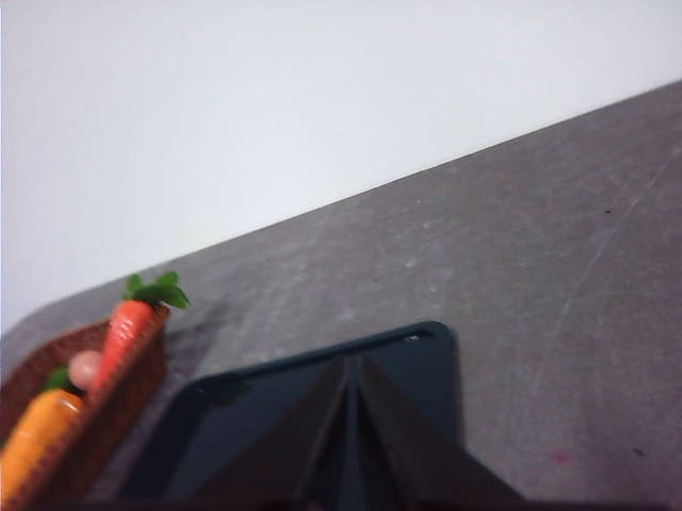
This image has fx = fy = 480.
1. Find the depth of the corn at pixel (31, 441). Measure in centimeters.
approx. 40 centimeters
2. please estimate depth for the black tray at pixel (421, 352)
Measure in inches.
approx. 14 inches
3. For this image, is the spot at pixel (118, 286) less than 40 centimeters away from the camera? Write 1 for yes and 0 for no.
0
